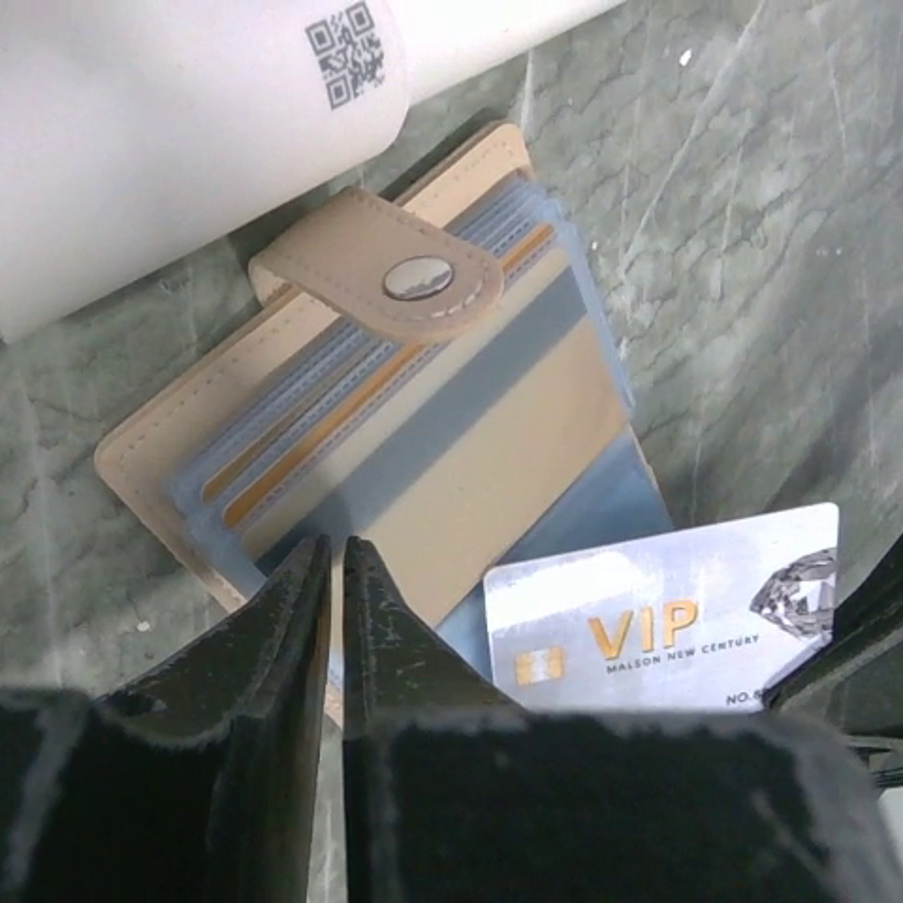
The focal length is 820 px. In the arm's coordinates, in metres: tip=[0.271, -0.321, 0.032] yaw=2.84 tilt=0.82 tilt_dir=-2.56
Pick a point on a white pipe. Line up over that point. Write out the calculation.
White pipe: at (113, 126)
Where the gripper would land: (285, 519)
Gap right in the image ≈ -0.039 m
Gap up in the image ≈ 0.069 m
Image right, in the arm's axes = (cos(yaw), sin(yaw)) = (cos(2.84), sin(2.84)) = (-0.955, 0.297)
Image up, in the arm's axes = (-sin(yaw), cos(yaw)) = (-0.297, -0.955)
Move = gap right * image right + gap up * image up = -0.039 * (-0.955, 0.297) + 0.069 * (-0.297, -0.955) = (0.017, -0.077) m
New position = tip + move = (0.271, -0.321) + (0.017, -0.077) = (0.288, -0.398) m
Distance to move = sqrt(0.017^2 + (-0.077)^2) = 0.079 m
Lined up already (within 0.02 m)? 0.079 >= 0.02, so no
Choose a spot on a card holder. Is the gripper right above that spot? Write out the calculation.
Card holder: at (390, 418)
Where the gripper would land: (285, 519)
Gap right in the image ≈ 0.014 m
Gap up in the image ≈ 0.023 m
Image right, in the arm's axes = (cos(yaw), sin(yaw)) = (cos(2.84), sin(2.84)) = (-0.955, 0.297)
Image up, in the arm's axes = (-sin(yaw), cos(yaw)) = (-0.297, -0.955)
Move = gap right * image right + gap up * image up = 0.014 * (-0.955, 0.297) + 0.023 * (-0.297, -0.955) = (-0.020, -0.018) m
New position = tip + move = (0.271, -0.321) + (-0.020, -0.018) = (0.251, -0.339) m
Distance to move = sqrt((-0.020)^2 + (-0.018)^2) = 0.027 m
Lined up (within 0.02 m)? 0.027 >= 0.02, so no
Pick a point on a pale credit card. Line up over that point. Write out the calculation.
Pale credit card: at (661, 621)
Where the gripper would land: (285, 519)
Gap right in the image ≈ 0.084 m
Gap up in the image ≈ -0.034 m
Image right, in the arm's axes = (cos(yaw), sin(yaw)) = (cos(2.84), sin(2.84)) = (-0.955, 0.297)
Image up, in the arm's axes = (-sin(yaw), cos(yaw)) = (-0.297, -0.955)
Move = gap right * image right + gap up * image up = 0.084 * (-0.955, 0.297) + (-0.034) * (-0.297, -0.955) = (-0.070, 0.057) m
New position = tip + move = (0.271, -0.321) + (-0.070, 0.057) = (0.201, -0.264) m
Distance to move = sqrt((-0.070)^2 + 0.057^2) = 0.090 m
Lined up already (within 0.02 m)? 0.090 >= 0.02, so no
